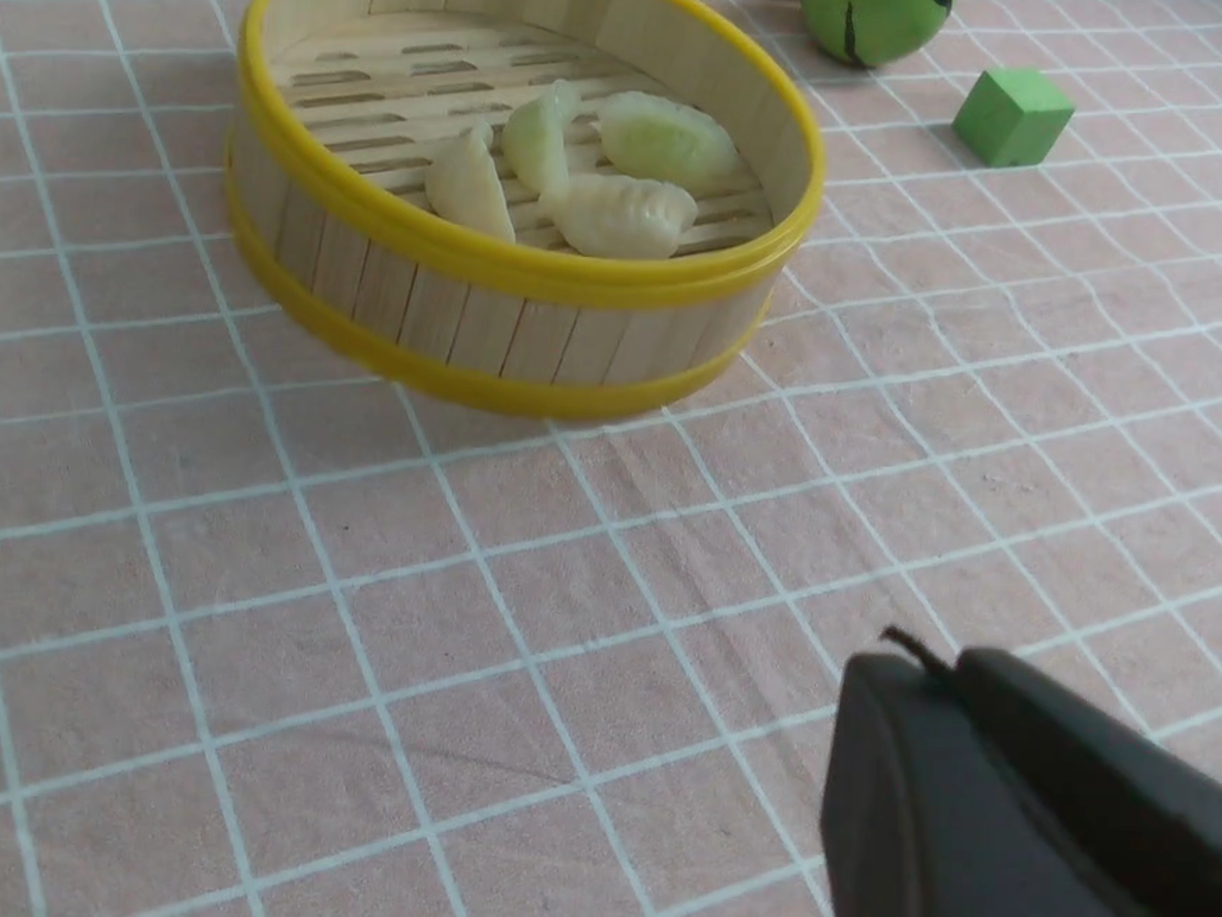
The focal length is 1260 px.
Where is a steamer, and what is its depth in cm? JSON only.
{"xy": [522, 277], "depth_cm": 38.9}
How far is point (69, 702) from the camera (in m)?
0.331
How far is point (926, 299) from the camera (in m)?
0.568
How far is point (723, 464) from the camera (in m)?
0.458
